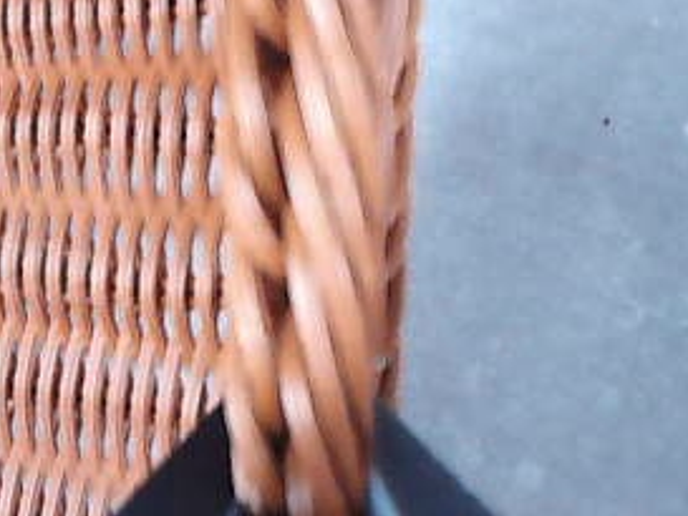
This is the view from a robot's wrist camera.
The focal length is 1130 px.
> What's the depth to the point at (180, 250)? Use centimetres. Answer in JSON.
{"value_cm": 19.2}
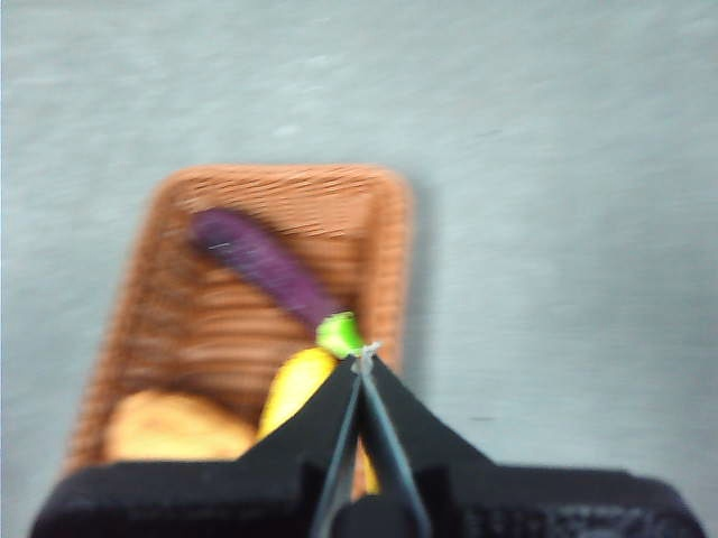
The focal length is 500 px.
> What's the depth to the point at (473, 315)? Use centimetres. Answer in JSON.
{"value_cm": 38.4}
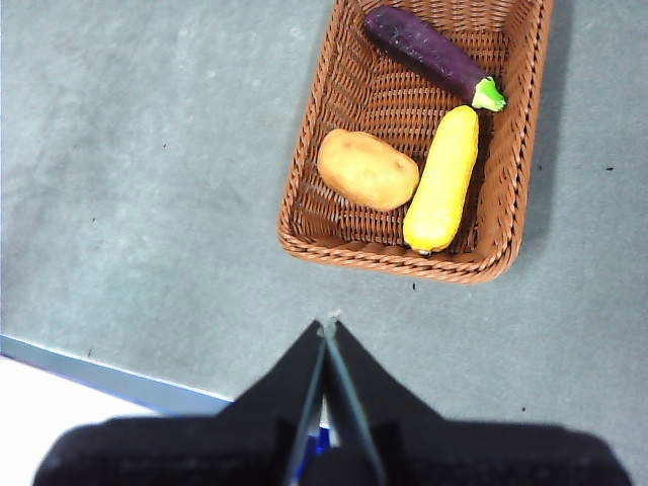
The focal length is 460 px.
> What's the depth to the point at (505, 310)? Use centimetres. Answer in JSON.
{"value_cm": 36.9}
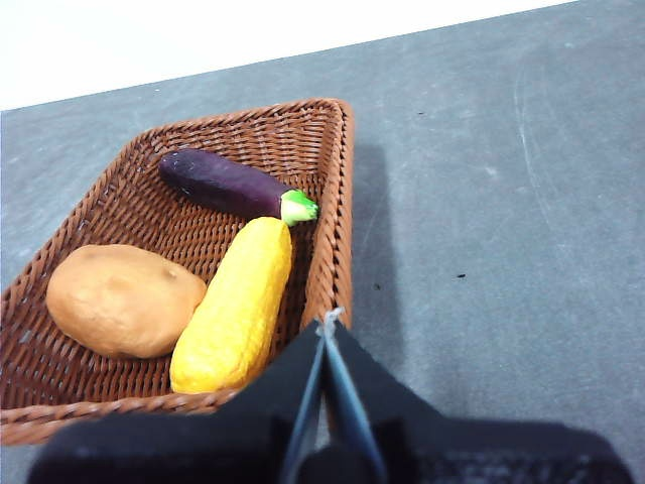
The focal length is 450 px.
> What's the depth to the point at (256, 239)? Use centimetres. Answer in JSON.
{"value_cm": 26.8}
